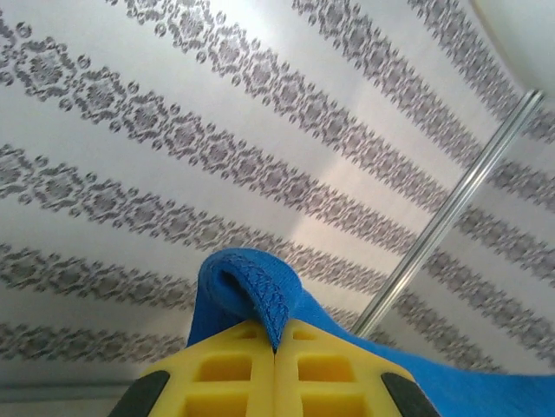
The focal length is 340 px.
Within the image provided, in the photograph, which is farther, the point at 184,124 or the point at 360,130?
the point at 360,130

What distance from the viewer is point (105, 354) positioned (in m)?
0.611

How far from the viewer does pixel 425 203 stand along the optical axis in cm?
85.1

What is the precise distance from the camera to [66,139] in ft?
1.397

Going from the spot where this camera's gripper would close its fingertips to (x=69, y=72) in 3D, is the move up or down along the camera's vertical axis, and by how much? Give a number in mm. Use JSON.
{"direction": "up", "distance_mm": 196}

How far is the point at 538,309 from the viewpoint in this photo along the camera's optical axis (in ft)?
2.283

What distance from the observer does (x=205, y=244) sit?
60.4 cm

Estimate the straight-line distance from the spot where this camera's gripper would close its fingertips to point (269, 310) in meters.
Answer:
0.017

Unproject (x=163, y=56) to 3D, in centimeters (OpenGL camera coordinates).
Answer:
(-13.9, 19.7, -43.3)

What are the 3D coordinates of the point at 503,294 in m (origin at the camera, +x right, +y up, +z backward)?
(0.513, -0.185, -0.747)

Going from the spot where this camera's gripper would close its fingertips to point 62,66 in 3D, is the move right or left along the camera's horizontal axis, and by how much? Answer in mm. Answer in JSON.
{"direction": "left", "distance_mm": 242}

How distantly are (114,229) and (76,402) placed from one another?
30.7 cm

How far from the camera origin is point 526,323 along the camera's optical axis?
0.703 m

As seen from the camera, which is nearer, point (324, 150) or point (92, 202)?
point (92, 202)

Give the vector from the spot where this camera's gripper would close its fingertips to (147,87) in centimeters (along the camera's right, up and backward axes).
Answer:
(-16.2, 19.6, -34.8)

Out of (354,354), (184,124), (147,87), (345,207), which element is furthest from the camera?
(345,207)

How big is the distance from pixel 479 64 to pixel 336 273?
54.7 cm

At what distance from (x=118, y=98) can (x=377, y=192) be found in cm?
54.4

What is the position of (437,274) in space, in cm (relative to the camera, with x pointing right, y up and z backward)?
(42.2, -16.2, -86.4)

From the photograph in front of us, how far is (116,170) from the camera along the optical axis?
473 mm

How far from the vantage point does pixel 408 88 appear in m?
0.652

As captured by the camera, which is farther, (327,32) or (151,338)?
(151,338)

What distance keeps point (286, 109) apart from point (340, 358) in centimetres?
52.0

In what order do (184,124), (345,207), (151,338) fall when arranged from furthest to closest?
1. (345,207)
2. (151,338)
3. (184,124)

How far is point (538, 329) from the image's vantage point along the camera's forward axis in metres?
0.687

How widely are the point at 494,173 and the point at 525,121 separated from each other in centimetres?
13.9

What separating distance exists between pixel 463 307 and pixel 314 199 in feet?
1.523
